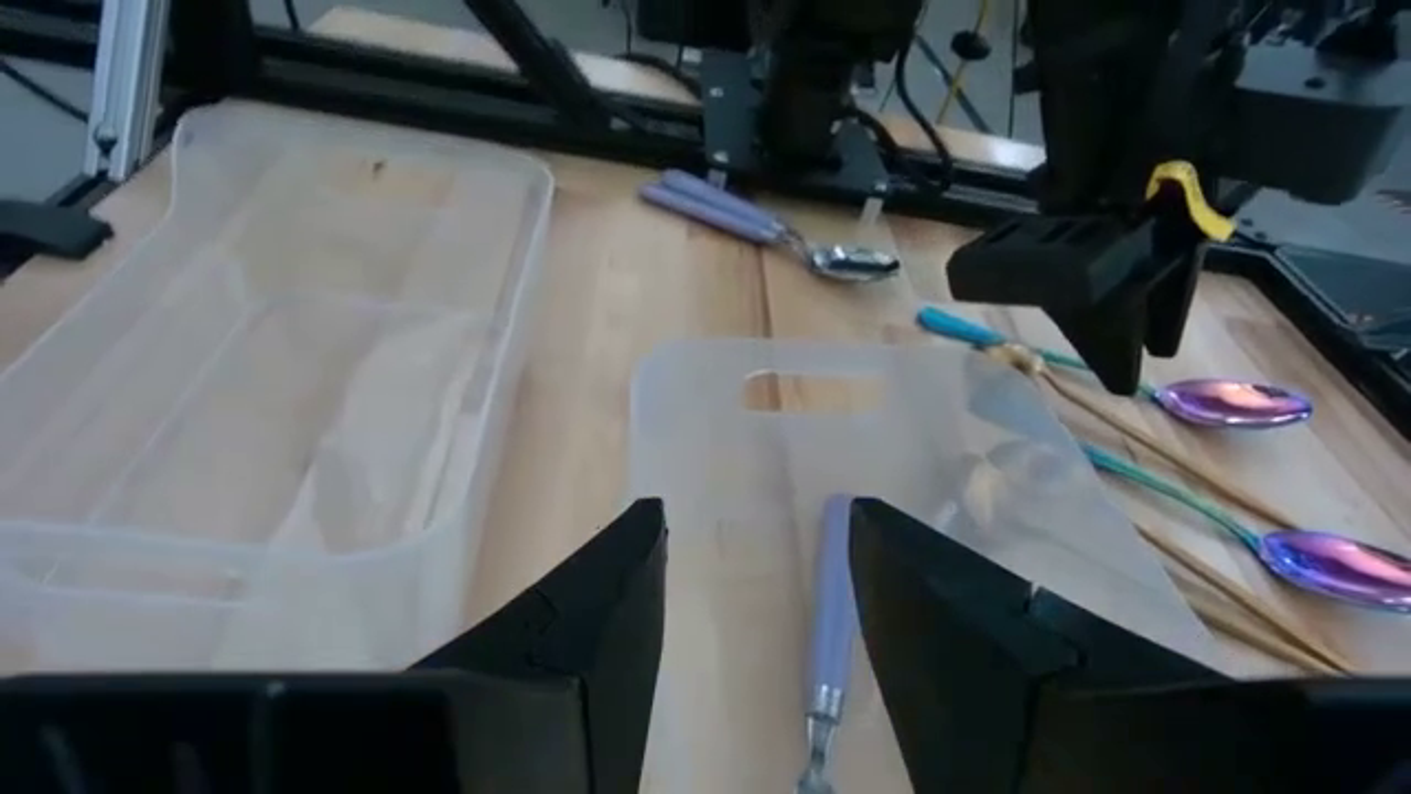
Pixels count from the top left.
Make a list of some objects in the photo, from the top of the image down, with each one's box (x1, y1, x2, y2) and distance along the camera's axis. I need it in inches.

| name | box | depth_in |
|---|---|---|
| clear plastic container | [0, 104, 553, 670] | 10.8 |
| silver spoon | [639, 170, 900, 282] | 18.2 |
| iridescent spoon | [917, 307, 1312, 430] | 15.5 |
| translucent plastic cutting board | [631, 340, 1213, 794] | 12.7 |
| iridescent spoon | [1083, 443, 1411, 613] | 12.2 |
| purple handled utensil | [796, 494, 858, 794] | 10.0 |
| wooden chopstick | [1135, 523, 1356, 675] | 12.0 |

